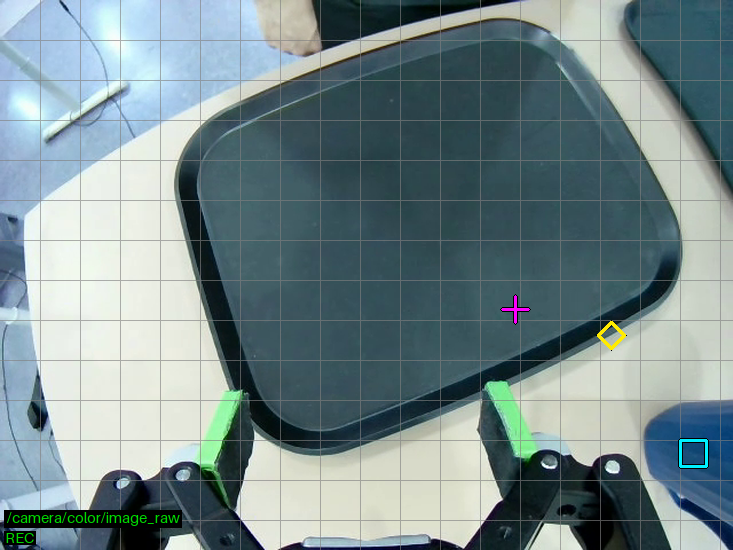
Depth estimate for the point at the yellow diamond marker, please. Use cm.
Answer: 23.9
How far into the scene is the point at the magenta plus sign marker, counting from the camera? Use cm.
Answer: 26.0
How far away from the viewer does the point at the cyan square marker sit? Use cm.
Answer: 17.2
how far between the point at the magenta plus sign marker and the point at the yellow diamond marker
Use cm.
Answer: 6.9
